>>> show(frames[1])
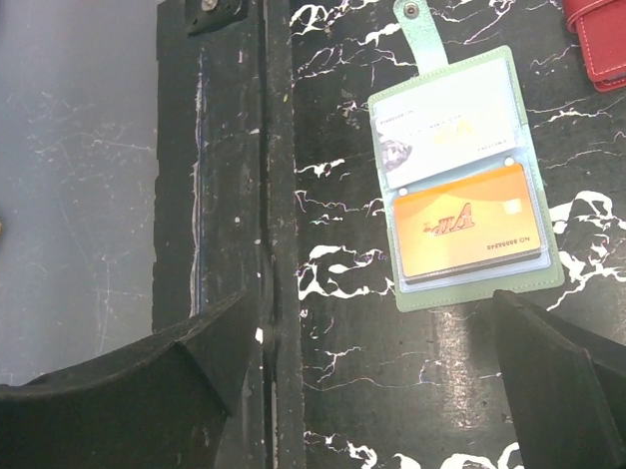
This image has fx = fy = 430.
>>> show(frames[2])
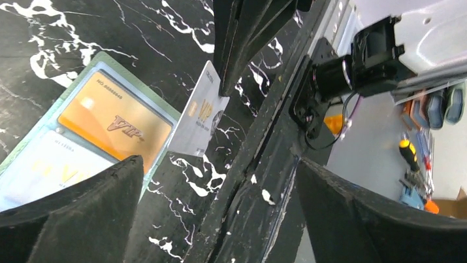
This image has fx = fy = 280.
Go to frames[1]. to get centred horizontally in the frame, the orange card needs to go left.
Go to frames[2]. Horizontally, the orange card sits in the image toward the left.
